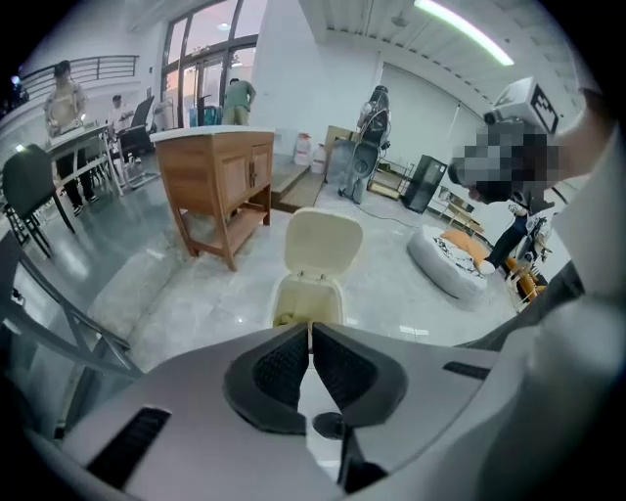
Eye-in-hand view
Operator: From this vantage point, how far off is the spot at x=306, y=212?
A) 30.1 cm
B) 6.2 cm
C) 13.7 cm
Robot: A) 30.1 cm
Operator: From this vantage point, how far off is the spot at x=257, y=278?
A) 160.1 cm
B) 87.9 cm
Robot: B) 87.9 cm
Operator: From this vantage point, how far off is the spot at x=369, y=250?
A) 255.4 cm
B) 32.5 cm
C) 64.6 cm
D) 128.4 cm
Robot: D) 128.4 cm
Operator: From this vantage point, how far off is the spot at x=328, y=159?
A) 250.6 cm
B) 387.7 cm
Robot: A) 250.6 cm
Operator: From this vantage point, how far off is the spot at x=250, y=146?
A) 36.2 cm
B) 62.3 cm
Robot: B) 62.3 cm
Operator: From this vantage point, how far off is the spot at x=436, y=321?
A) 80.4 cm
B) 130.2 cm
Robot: A) 80.4 cm
